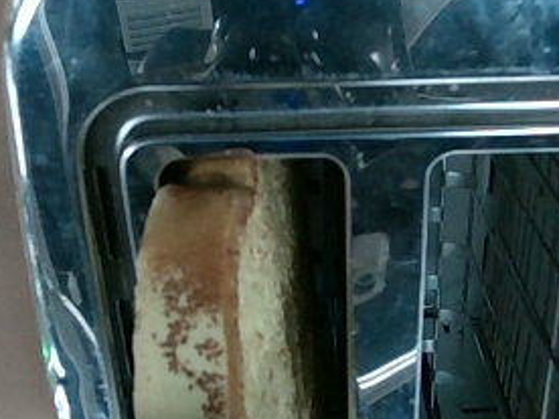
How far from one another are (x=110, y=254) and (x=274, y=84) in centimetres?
5.0

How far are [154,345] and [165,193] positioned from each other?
2.9 centimetres

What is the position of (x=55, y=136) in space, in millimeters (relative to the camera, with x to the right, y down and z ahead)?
(-42, -14, 146)

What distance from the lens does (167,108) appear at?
14.1 cm

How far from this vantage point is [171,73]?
138 millimetres

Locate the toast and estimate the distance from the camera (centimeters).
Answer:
[227,345], 12.7 centimeters

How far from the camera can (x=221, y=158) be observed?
0.145 m

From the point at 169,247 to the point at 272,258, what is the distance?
2.2cm

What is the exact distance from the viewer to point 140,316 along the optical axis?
130mm

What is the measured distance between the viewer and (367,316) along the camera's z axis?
0.517 feet

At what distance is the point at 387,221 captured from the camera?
147 mm

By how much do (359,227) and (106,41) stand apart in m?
0.057

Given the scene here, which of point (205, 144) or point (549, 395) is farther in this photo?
point (549, 395)

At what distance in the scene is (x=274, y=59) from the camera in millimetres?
135

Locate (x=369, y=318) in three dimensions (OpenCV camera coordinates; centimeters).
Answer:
(1.8, 2.2, 15.7)

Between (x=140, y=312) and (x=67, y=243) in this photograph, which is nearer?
(x=140, y=312)

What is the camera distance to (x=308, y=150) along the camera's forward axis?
14.2cm
